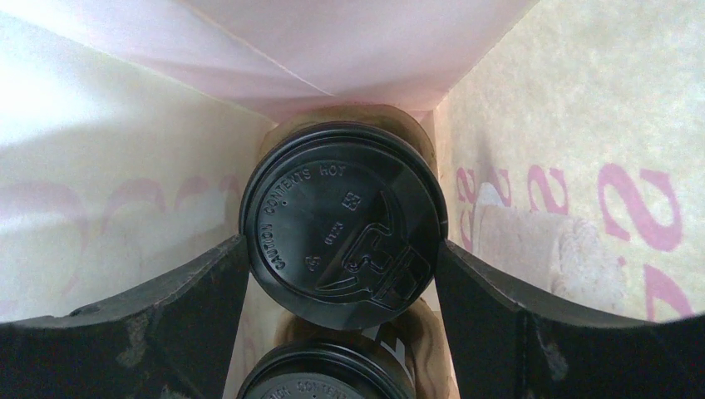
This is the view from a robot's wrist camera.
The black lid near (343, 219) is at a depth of 14.3 cm.
